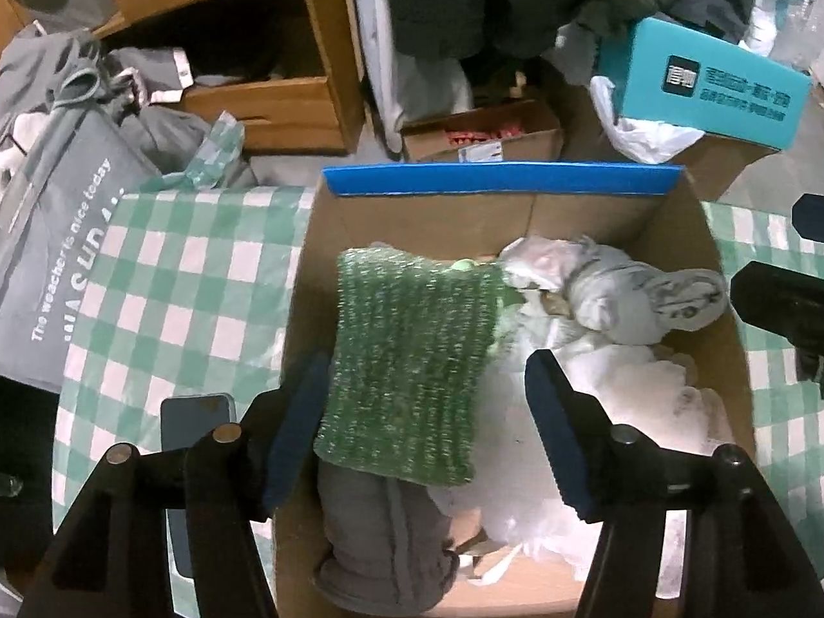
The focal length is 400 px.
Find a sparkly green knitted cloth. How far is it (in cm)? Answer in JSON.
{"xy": [413, 319], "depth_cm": 17.5}
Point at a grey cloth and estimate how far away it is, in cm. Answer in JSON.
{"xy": [392, 564], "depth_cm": 15.4}
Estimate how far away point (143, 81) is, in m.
0.610
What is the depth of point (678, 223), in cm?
20.9
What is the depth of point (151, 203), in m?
0.346
